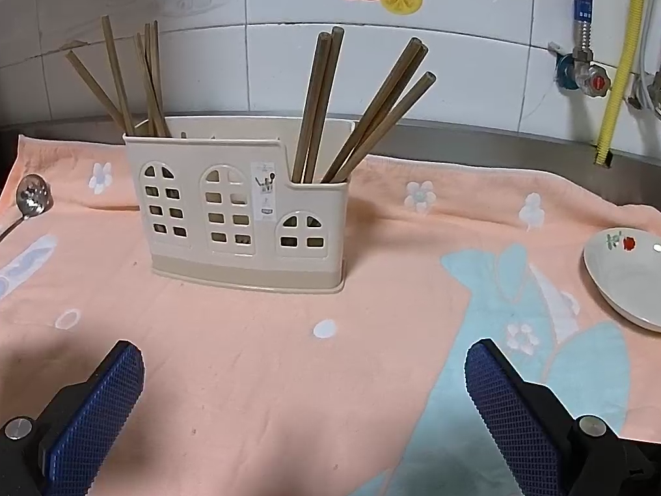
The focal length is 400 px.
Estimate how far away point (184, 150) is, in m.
0.305
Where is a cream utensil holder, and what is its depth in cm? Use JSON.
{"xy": [224, 213], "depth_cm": 33.1}
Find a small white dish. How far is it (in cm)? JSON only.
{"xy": [633, 289], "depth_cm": 32.6}
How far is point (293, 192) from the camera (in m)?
0.312
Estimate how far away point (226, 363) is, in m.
0.291
